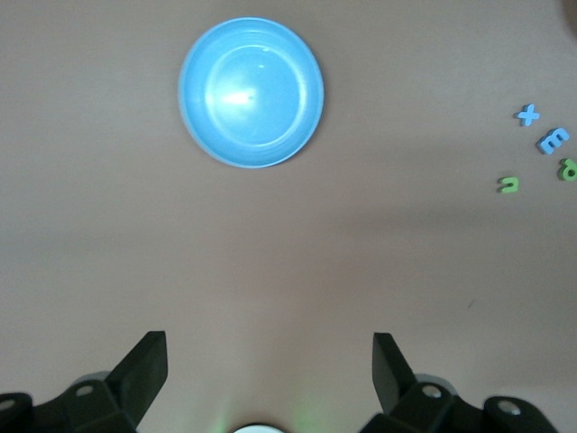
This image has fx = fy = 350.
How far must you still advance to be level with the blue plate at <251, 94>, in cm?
That'd be 35.7 cm.
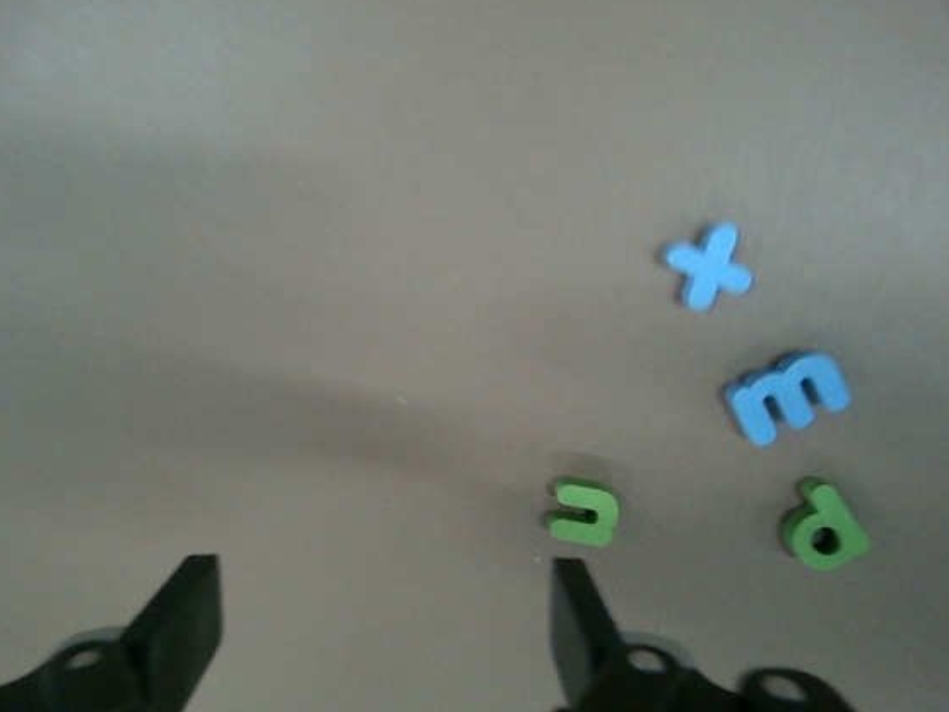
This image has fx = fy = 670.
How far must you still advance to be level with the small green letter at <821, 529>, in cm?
That'd be 8.6 cm.
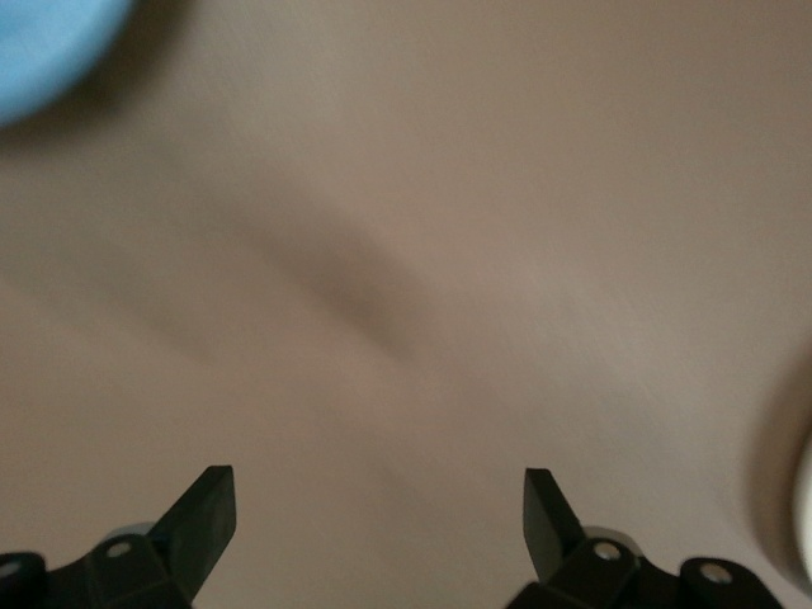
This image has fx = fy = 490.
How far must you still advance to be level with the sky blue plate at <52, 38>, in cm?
That'd be 4.0 cm.
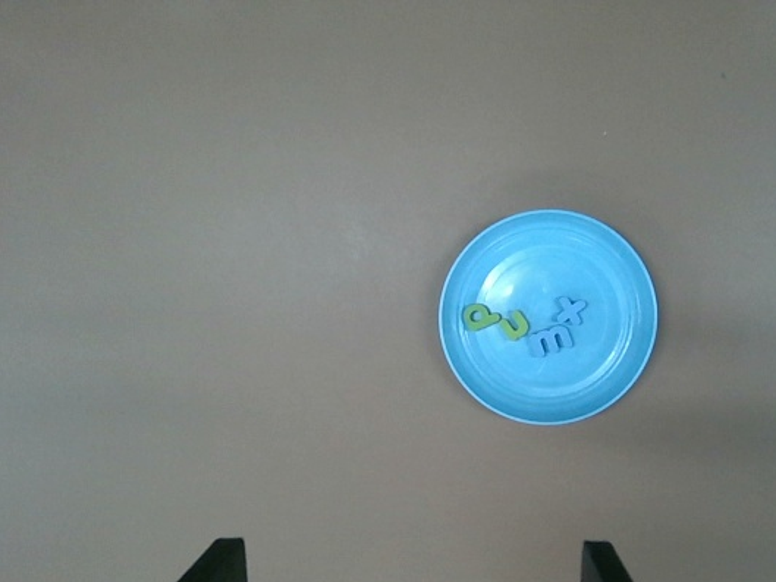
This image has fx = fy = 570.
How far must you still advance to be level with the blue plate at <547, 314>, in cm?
That'd be 38.9 cm.
